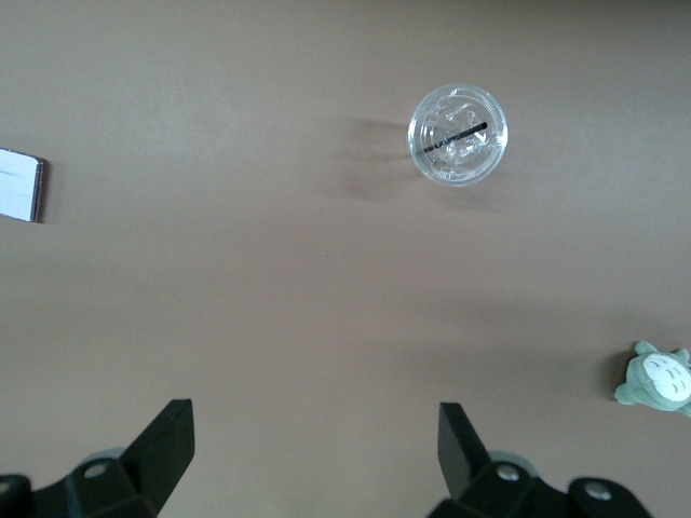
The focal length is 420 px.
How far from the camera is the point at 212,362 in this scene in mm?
599

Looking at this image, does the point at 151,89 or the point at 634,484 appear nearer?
the point at 151,89

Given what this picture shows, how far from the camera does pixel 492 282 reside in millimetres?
579

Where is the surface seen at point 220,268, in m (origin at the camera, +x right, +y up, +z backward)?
(-0.176, -0.010, -0.577)

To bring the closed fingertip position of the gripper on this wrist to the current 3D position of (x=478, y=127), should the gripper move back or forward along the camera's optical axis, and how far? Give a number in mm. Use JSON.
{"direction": "forward", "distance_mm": 211}

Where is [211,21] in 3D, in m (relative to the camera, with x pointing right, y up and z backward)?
(-0.174, 0.305, -0.526)

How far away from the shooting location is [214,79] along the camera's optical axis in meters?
0.537

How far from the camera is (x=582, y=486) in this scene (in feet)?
0.321

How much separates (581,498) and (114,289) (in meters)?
0.619

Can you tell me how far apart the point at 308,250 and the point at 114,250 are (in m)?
0.268

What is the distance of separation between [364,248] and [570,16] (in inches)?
15.52

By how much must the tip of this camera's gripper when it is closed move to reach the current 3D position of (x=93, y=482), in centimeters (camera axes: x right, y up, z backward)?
(-5.4, 0.3, 5.8)

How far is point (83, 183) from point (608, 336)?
2.489 ft

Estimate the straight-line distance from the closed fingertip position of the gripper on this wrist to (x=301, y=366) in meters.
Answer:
0.449

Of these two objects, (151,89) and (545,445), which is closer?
(151,89)

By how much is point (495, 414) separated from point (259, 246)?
16.48 inches

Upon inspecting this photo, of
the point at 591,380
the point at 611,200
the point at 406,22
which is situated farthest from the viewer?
the point at 591,380

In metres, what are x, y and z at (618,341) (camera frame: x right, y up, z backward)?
(0.385, -0.116, -0.591)

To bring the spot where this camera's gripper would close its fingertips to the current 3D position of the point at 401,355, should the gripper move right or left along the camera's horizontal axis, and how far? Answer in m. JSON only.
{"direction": "right", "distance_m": 0.086}

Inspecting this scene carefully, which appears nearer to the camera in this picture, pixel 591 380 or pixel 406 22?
pixel 406 22

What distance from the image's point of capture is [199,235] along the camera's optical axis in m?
0.570

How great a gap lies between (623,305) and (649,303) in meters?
0.036

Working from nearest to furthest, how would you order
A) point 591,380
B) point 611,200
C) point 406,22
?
point 406,22 → point 611,200 → point 591,380

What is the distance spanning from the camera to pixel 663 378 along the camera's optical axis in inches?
21.11

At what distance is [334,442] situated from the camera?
618 millimetres

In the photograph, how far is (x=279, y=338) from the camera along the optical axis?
1.944 ft

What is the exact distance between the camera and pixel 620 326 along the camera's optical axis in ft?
1.927
